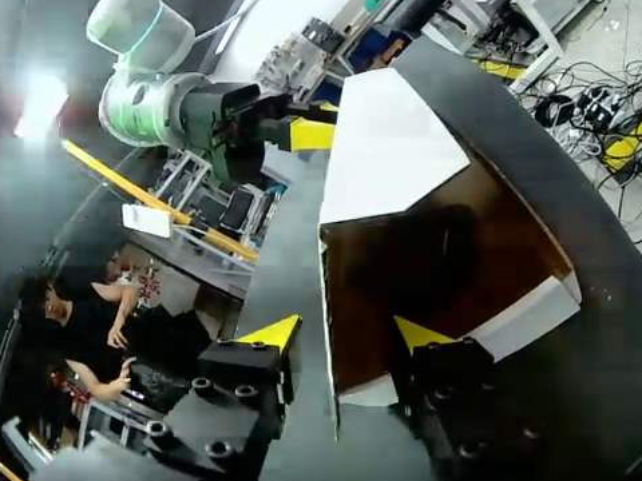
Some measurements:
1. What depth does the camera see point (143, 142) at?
~0.32 metres
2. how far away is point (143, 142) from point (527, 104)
~1.55 metres
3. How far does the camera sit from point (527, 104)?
~1.01 metres
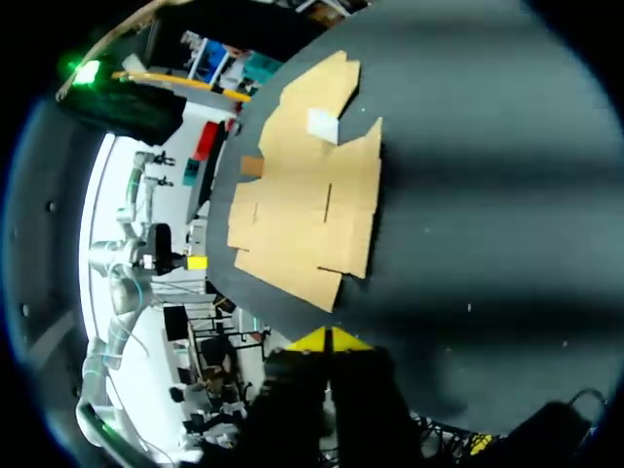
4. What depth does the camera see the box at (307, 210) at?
~0.24 metres
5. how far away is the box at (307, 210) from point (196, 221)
~2.81 metres
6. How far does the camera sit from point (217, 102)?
~2.40 metres
